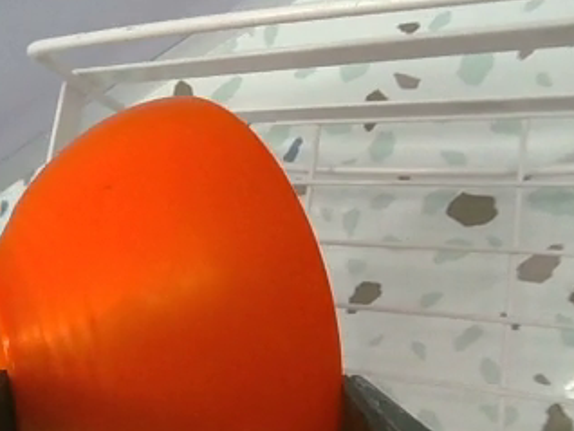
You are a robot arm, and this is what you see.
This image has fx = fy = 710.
Q1. Which object lies further away from the lens, the surface at (x=275, y=237) or the surface at (x=358, y=233)? Tell me briefly.
A1. That would be the surface at (x=358, y=233).

Q2. The surface at (x=275, y=237) from the surface at (x=452, y=42), distance? Tell me briefly.
A2. It's about 12.7 cm.

Q3. Work out how much farther the surface at (x=540, y=137) lies from the camera than the surface at (x=239, y=338) does. Tell me briefly.
A3. That's about 19.3 cm.

Q4. The surface at (x=452, y=42) — depth? Tell me briefly.
A4. 23.4 cm, roughly.

Q5. The surface at (x=239, y=338) is how far from the surface at (x=358, y=233)? Tell me briefly.
A5. Straight line: 21.8 cm.

Q6. I need to know which of the surface at (x=22, y=247) and the surface at (x=461, y=107) is farther from the camera. Tell me briefly.
A6. The more distant is the surface at (x=461, y=107).

